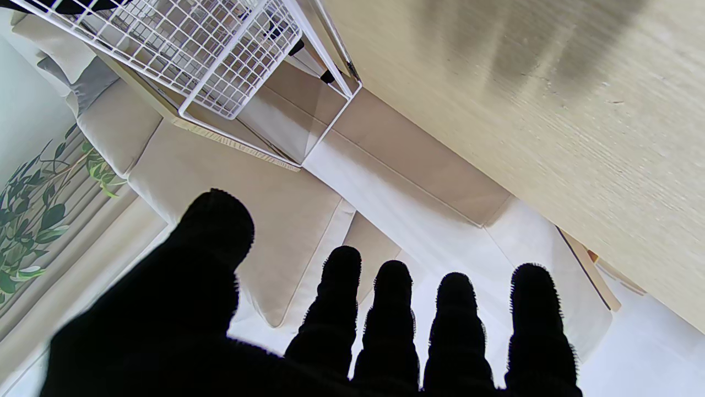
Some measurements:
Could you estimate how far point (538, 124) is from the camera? approx. 0.204 metres
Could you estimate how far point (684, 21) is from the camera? approx. 0.096 metres
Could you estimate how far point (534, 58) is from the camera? approx. 0.157 metres
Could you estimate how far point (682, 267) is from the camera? approx. 0.222 metres
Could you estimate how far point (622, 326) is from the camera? approx. 0.428 metres
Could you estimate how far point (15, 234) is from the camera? approx. 0.516 metres
